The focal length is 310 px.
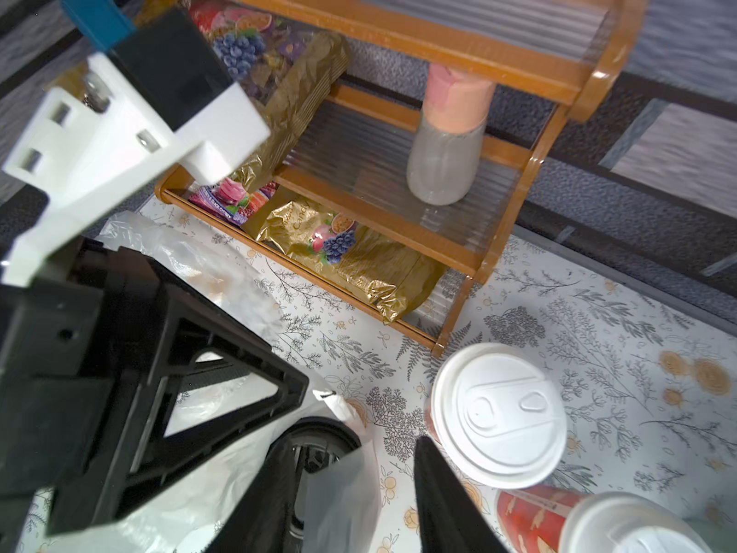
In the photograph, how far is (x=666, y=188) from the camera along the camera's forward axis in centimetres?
36.2

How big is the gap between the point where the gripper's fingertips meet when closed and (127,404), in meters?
0.076

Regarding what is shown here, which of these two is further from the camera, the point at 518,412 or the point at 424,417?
the point at 424,417

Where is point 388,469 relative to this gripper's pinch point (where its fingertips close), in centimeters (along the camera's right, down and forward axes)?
(2.8, 15.6, 26.2)

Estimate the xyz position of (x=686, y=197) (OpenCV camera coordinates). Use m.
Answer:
(0.344, -0.080, 0.360)

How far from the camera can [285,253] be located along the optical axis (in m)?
0.432

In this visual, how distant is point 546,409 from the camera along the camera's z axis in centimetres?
21.4

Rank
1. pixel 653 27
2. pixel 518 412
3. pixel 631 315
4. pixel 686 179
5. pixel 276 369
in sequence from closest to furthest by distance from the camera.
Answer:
pixel 276 369 < pixel 518 412 < pixel 653 27 < pixel 686 179 < pixel 631 315

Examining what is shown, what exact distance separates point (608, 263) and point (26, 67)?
0.810 metres

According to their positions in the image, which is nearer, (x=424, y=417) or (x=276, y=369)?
(x=276, y=369)

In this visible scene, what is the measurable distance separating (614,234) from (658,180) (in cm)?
8.9

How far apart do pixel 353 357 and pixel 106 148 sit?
0.349 m

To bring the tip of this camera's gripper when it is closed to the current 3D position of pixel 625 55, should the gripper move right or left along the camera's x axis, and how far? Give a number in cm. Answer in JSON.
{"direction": "right", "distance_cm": 12.9}

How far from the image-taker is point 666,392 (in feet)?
1.285

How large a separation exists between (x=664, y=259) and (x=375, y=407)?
1.362 ft

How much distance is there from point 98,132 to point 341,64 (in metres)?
0.333

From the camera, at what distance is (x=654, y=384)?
39.5cm

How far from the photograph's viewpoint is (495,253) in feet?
0.888

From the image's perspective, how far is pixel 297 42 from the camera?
1.086 feet

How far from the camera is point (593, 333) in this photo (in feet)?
1.376

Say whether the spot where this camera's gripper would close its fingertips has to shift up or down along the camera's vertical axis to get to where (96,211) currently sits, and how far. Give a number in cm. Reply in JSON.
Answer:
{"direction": "up", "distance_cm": 7.0}

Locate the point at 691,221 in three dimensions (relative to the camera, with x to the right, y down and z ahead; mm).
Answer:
(365, -58, 375)

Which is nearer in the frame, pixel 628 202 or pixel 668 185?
pixel 668 185

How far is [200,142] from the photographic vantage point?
0.101 metres

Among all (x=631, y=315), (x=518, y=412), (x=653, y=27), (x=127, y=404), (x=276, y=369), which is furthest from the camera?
(x=631, y=315)

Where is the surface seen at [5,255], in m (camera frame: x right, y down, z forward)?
(-0.099, -0.005, 0.078)

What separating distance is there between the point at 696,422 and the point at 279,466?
0.511m
